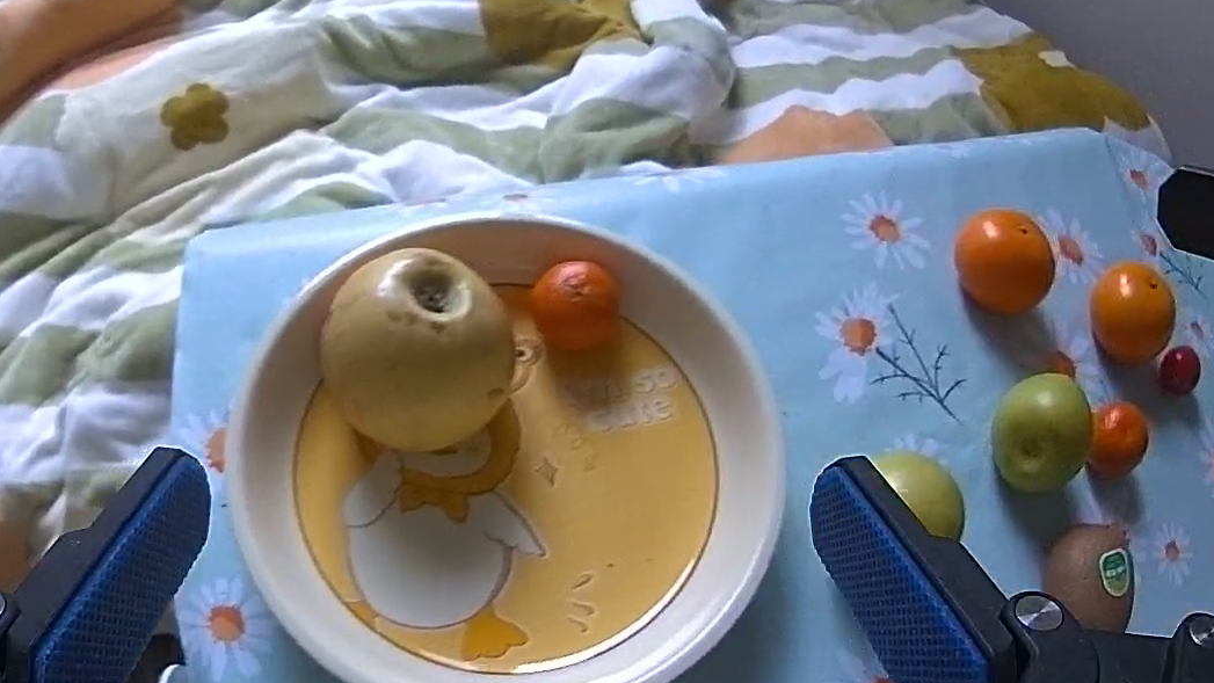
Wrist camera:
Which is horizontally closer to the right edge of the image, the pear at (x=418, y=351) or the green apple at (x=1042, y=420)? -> the green apple
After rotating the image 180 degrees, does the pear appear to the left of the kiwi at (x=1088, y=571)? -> no
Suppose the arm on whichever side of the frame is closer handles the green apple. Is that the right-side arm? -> yes
